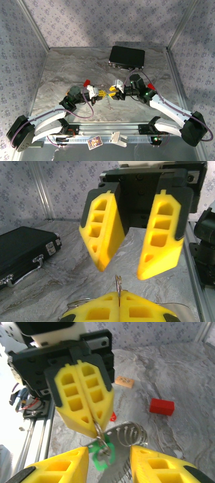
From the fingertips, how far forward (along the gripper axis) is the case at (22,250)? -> 11.1 in
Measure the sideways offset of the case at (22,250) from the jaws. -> 10.8 in left
